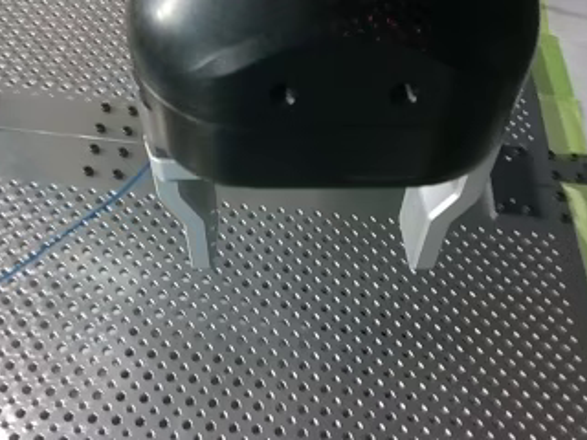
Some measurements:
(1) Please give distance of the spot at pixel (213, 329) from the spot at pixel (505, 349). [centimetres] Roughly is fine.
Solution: Estimated: 28 centimeters.
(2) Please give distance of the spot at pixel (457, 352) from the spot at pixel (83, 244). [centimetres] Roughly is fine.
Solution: Estimated: 38 centimeters.
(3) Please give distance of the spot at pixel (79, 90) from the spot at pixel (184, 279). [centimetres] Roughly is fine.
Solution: Estimated: 27 centimeters.
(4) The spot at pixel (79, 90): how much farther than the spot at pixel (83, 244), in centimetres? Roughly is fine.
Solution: About 10 centimeters further away.
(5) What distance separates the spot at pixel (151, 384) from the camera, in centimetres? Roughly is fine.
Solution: It's about 48 centimeters away.
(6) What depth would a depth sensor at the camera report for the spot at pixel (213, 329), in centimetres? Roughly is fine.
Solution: 52 centimeters or so.
